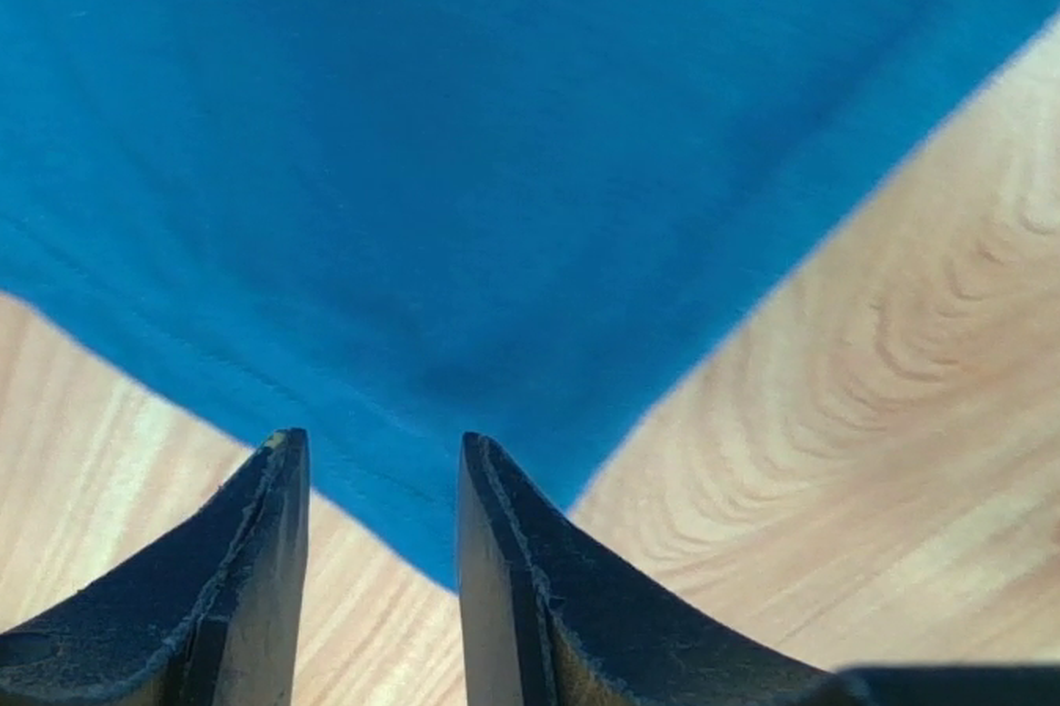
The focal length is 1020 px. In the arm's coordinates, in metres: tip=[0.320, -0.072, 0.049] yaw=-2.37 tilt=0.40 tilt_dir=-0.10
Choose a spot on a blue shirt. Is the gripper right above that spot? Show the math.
Blue shirt: at (315, 71)
Where the gripper would land: (445, 326)
Error right in the image ≈ -0.023 m
Error up in the image ≈ 0.044 m
Image right, in the arm's axes = (cos(yaw), sin(yaw)) = (cos(-2.37), sin(-2.37)) = (-0.717, -0.697)
Image up, in the arm's axes = (-sin(yaw), cos(yaw)) = (0.697, -0.717)
Move = error right × image right + error up × image up = -0.023 × (-0.717, -0.697) + 0.044 × (0.697, -0.717) = (0.047, -0.016) m
Target = tip + move = (0.320, -0.072) + (0.047, -0.016) = (0.367, -0.088) m
Length of the move = √(0.047² + (-0.016)²) = 0.050 m
Lined up (within 0.02 m)? 0.050 ≥ 0.02, so no
